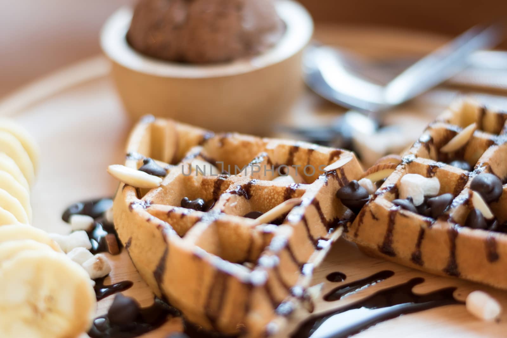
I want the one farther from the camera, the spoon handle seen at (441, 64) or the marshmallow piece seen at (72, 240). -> the spoon handle
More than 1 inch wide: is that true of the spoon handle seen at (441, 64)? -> no
